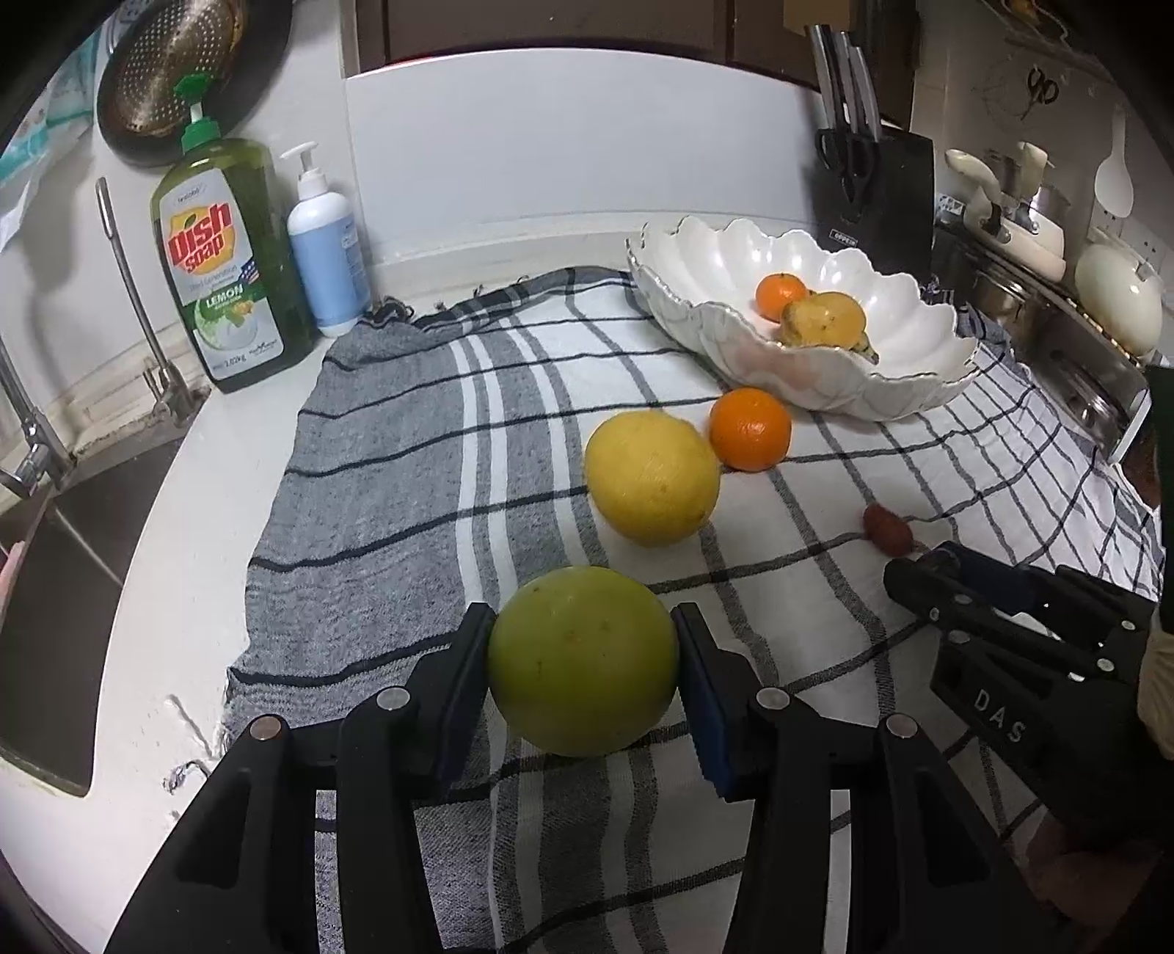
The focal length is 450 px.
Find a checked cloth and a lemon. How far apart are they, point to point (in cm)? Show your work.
Checked cloth: pixel (434, 488), depth ~ 22.5 cm
Lemon: pixel (654, 475), depth ~ 16.8 cm
Offset across the image ~ 10.4 cm
Depth offset = 22.5 - 16.8 = 5.7 cm
Total distance = sqrt(offset across the image**2 + depth offset**2) = sqrt(10.4**2 + 5.7**2) = 11.9 cm
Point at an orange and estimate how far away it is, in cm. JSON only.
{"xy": [748, 422], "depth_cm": 21.3}
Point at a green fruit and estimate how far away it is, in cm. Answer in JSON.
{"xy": [585, 643], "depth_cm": 8.8}
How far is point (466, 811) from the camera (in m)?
0.12
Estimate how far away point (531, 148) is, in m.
0.34
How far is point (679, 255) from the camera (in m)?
0.35
